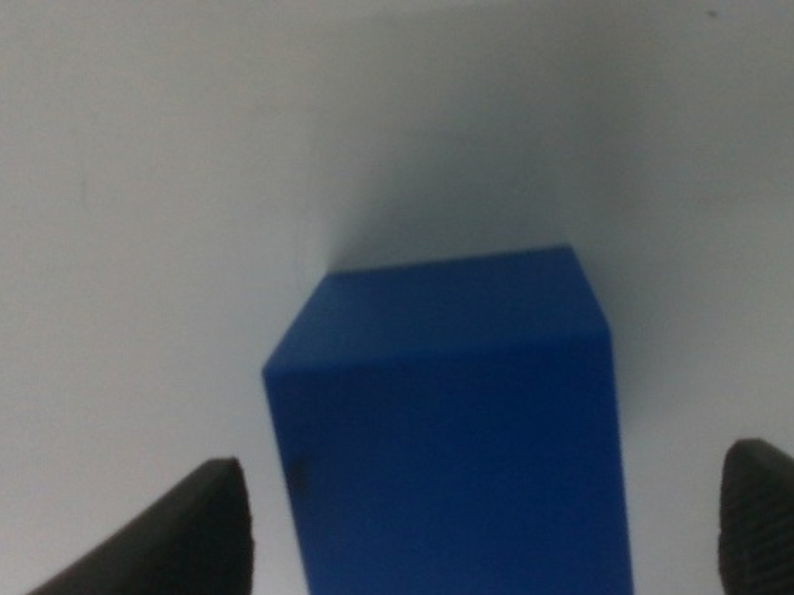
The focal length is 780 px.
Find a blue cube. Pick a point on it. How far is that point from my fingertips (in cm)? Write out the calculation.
Where the fingertips would meet: pixel (489, 517), depth ≈ 11.9 cm
Blue cube: pixel (451, 432), depth ≈ 12.1 cm
Forward = object depth − fingertip depth = 12.1 − 11.9 = 0.2 cm
Right of the fingertips ≈ -0.6 cm
Down from the fingertips ≈ -1.3 cm
Total distance = √(forward² + right² + down²) = √(0.2² + (-0.6)² + (-1.3)²) = 1.4 cm
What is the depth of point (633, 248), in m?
0.17
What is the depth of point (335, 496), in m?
0.12
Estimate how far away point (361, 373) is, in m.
0.12
